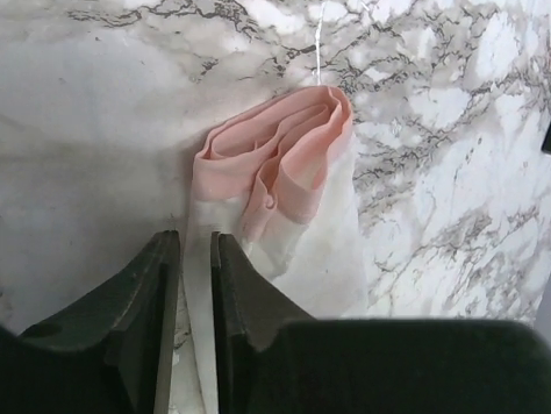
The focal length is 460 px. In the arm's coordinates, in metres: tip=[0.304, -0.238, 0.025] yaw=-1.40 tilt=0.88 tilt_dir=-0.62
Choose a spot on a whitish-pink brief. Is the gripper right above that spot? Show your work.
Whitish-pink brief: at (287, 163)
Spot straight below the gripper: (171, 231)
Offset right in the image: about 0.026 m
Offset up in the image: about 0.025 m
Image right, in the arm's axes = (cos(yaw), sin(yaw)) = (cos(-1.40), sin(-1.40)) = (0.170, -0.985)
Image up, in the arm's axes = (-sin(yaw), cos(yaw)) = (0.985, 0.170)
Move = offset right * image right + offset up * image up = 0.026 * (0.170, -0.985) + 0.025 * (0.985, 0.170) = (0.029, -0.021) m
Goal = tip + move = (0.304, -0.238) + (0.029, -0.021) = (0.333, -0.259) m
Distance to move = sqrt(0.029^2 + (-0.021)^2) = 0.036 m
Lined up (within 0.02 m)? 0.036 >= 0.02, so no
